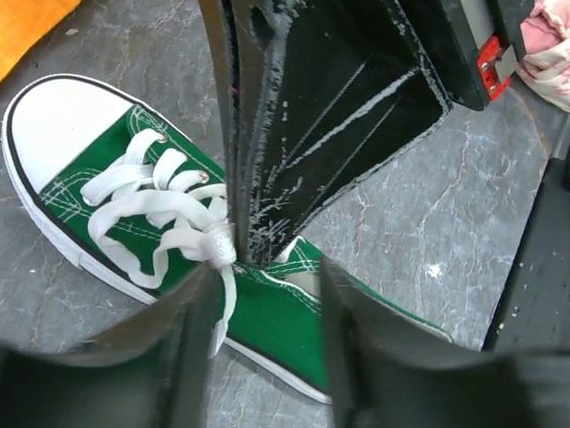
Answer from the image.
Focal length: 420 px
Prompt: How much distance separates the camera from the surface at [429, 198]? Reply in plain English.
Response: Seen from the camera, the surface at [429, 198] lies at a depth of 0.312 m.

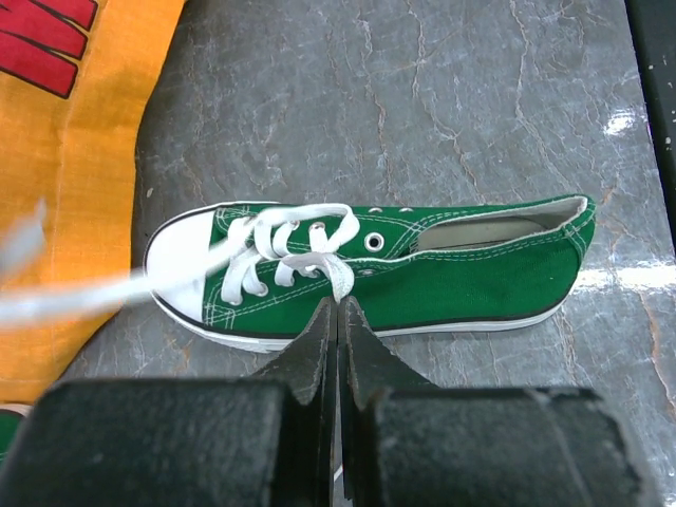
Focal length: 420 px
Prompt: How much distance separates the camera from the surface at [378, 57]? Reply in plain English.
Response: Seen from the camera, the surface at [378, 57] lies at a depth of 0.314 m.

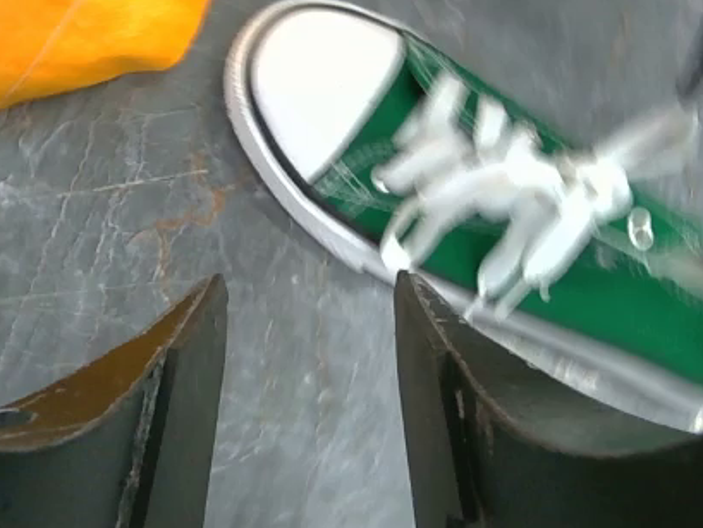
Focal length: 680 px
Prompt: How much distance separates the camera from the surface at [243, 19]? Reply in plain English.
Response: Seen from the camera, the surface at [243, 19] lies at a depth of 0.286 m.

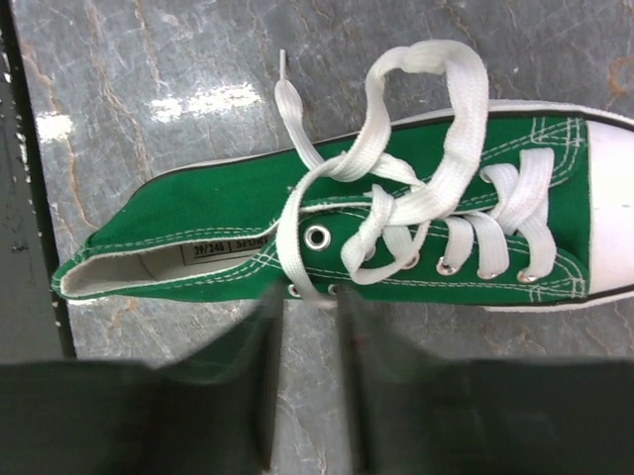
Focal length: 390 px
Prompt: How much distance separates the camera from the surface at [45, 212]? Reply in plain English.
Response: Seen from the camera, the surface at [45, 212] lies at a depth of 0.218 m.

